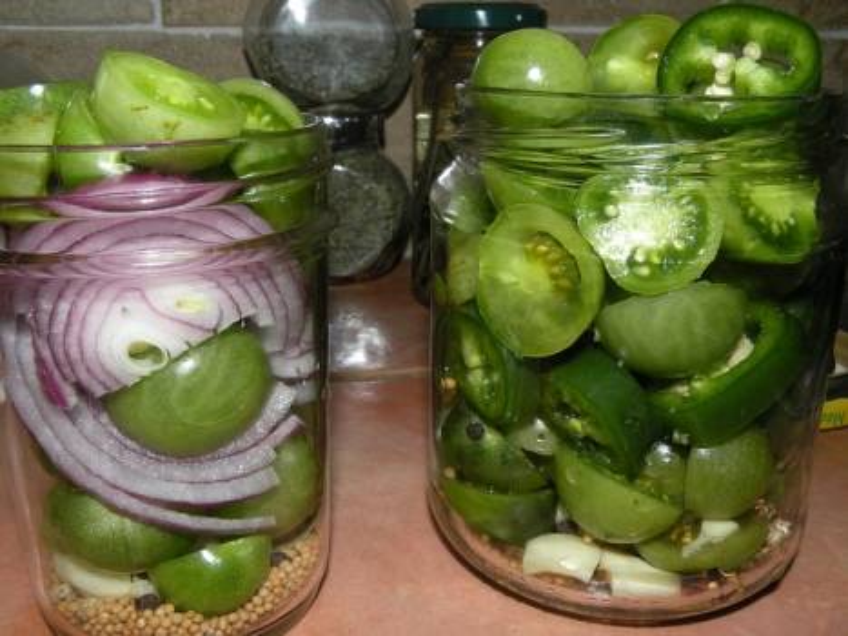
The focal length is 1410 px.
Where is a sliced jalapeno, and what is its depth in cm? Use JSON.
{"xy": [736, 380], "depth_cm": 33.2}
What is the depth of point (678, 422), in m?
0.336
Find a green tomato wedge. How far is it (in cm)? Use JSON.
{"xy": [197, 397], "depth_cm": 31.7}
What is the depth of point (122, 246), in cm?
31.0
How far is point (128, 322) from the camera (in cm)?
31.3
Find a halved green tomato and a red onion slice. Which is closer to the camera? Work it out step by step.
Halved green tomato: at (538, 280), depth: about 33.5 cm
Red onion slice: at (138, 197), depth: about 30.3 cm
Compare the depths: 30.3 < 33.5
Answer: red onion slice
